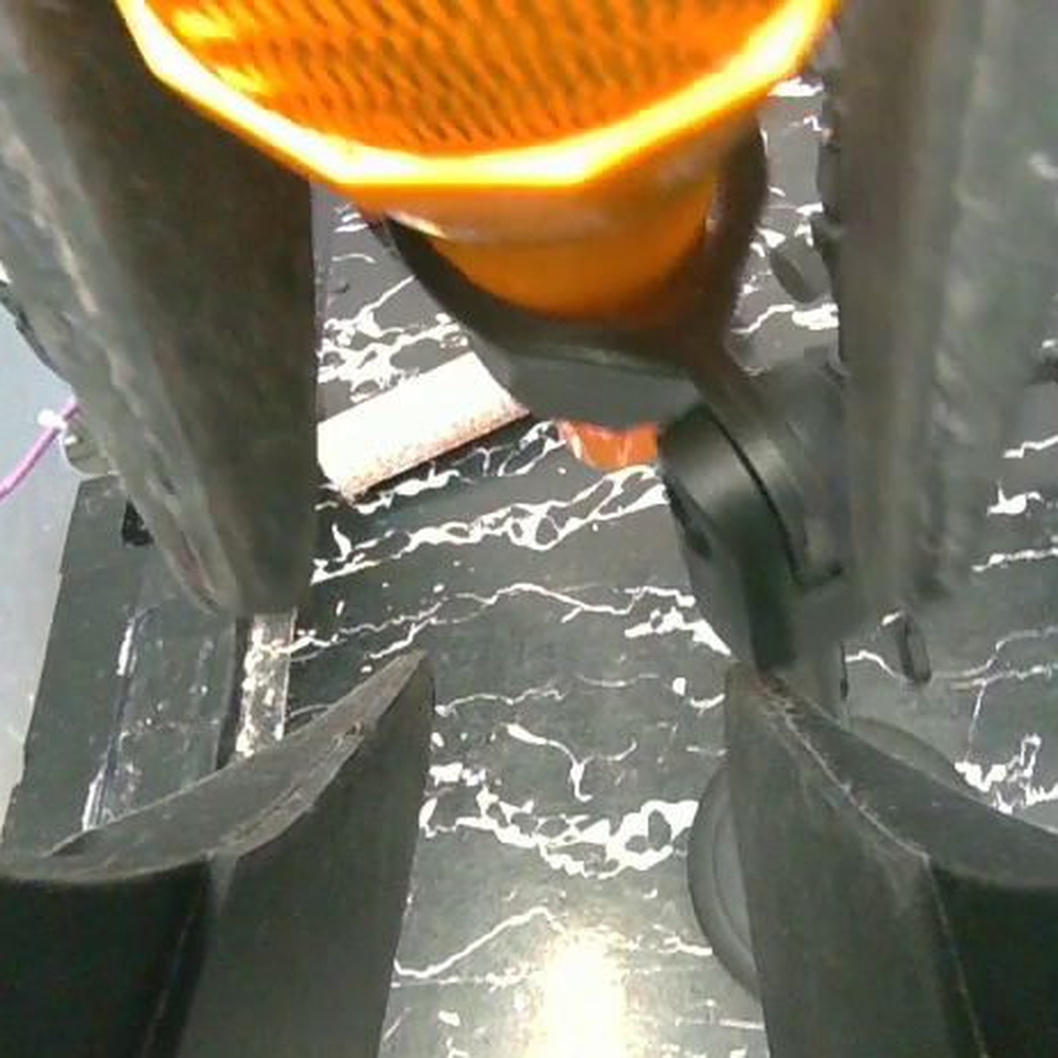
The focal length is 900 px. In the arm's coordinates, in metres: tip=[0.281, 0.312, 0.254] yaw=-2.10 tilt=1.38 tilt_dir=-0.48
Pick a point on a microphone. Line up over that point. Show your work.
Microphone: at (546, 136)
Spot straight below the gripper: (576, 678)
Gap right in the picture ≈ 0.026 m (measured in the arm's xy plane; from this camera angle, the point appears left of the landing spot)
Gap up in the picture ≈ -0.008 m (measured in the arm's xy plane; from this camera angle, the point appears above the landing spot)
Picture right, in the arm's axes = (cos(yaw), sin(yaw)) = (cos(-2.10), sin(-2.10)) = (-0.505, -0.863)
Picture up, in the arm's axes = (-sin(yaw), cos(yaw)) = (0.863, -0.505)
Move = gap right * picture right + gap up * picture up = 0.026 * (-0.505, -0.863) + (-0.008) * (0.863, -0.505) = (-0.020, -0.018) m
Goal = tip + move = (0.281, 0.312) + (-0.020, -0.018) = (0.261, 0.294) m
Distance to move = sqrt((-0.020)^2 + (-0.018)^2) = 0.027 m
Lined up to begin with (within 0.02 m)? 0.027 >= 0.02, so no
